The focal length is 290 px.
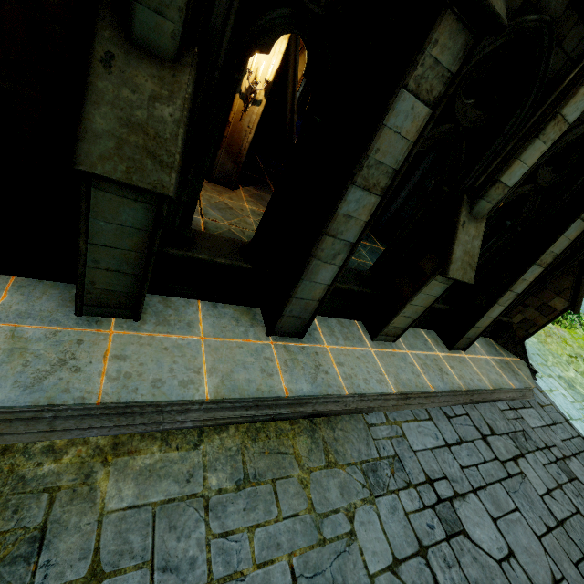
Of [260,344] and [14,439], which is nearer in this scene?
[14,439]

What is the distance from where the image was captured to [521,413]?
23.9 ft

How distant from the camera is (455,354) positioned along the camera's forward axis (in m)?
7.33

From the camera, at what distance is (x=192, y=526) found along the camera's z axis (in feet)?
9.37

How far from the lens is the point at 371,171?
3.59m

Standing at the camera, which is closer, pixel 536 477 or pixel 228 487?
pixel 228 487

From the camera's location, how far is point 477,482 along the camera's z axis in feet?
16.3

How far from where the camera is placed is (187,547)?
2.73 m

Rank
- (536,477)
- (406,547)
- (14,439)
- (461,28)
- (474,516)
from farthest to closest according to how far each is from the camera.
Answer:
1. (536,477)
2. (474,516)
3. (406,547)
4. (461,28)
5. (14,439)

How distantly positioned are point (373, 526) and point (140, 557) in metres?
2.66

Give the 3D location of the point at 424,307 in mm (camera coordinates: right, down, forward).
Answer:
(2606, 295, 5730)

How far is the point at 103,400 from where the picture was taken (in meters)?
3.04

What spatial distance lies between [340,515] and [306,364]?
1.97 m

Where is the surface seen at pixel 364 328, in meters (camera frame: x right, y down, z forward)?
(1.57, 0.78, 6.31)

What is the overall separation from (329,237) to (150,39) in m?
2.68

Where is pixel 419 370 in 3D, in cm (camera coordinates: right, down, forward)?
(265, 163, 609)

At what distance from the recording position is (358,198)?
376 cm

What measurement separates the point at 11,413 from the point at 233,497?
2.31 metres

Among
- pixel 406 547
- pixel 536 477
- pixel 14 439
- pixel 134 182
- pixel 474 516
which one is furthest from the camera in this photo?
pixel 536 477

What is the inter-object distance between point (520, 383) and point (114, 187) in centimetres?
987

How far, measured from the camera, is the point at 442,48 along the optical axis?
2.99 metres

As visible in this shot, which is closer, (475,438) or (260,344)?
(260,344)

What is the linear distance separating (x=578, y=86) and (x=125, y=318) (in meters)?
6.70
